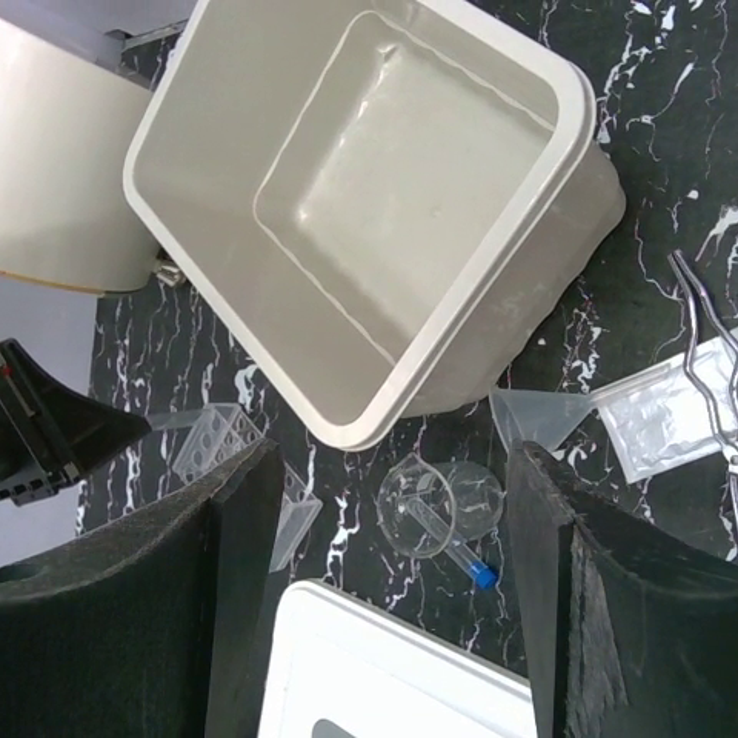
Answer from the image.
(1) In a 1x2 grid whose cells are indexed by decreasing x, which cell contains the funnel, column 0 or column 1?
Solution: column 0
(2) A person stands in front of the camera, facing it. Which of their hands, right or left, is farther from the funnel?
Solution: right
